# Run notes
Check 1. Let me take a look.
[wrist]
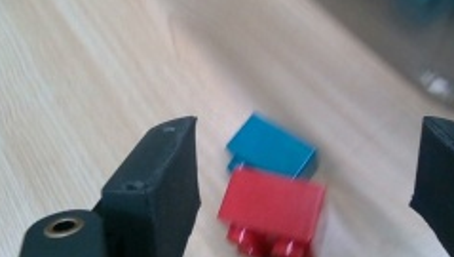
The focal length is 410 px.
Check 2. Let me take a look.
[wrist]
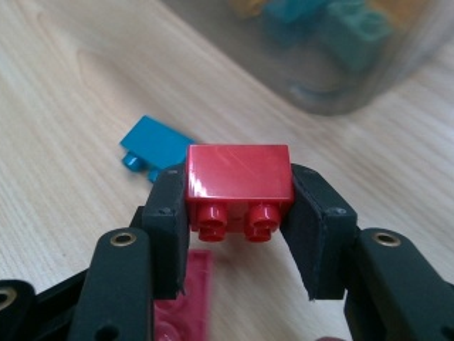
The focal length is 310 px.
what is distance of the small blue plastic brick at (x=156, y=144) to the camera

13.7 centimeters.

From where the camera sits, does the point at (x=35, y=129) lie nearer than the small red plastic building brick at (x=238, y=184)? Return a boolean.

False

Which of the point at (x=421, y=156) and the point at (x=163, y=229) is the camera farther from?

The point at (x=421, y=156).

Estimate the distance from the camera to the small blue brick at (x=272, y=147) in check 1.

15.9 centimeters.

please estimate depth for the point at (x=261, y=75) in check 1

19.6 centimeters.

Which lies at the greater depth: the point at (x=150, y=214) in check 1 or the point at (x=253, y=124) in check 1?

The point at (x=253, y=124) in check 1.

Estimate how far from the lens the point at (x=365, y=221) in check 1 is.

15.1 centimeters.

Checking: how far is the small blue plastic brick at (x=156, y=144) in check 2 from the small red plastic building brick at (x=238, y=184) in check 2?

6.5 centimeters.

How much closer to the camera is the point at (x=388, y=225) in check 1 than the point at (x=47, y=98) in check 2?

2.7 centimeters.

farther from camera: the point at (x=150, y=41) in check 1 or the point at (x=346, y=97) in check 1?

The point at (x=150, y=41) in check 1.

